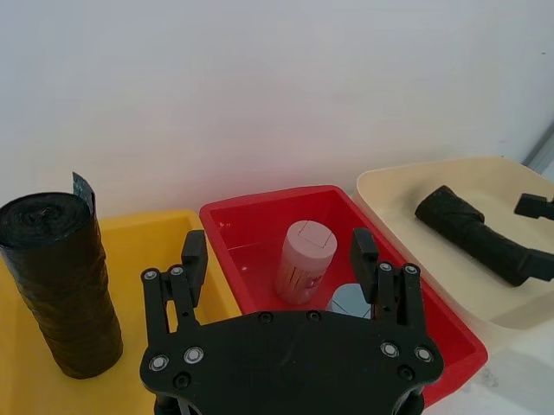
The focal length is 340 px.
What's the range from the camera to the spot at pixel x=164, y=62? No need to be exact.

29 cm

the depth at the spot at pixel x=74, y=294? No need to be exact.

20 cm

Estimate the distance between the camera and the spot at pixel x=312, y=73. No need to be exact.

37 cm

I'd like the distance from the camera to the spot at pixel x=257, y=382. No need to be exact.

10 cm

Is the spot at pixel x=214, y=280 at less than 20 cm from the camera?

no

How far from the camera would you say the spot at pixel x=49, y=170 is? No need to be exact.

30 cm

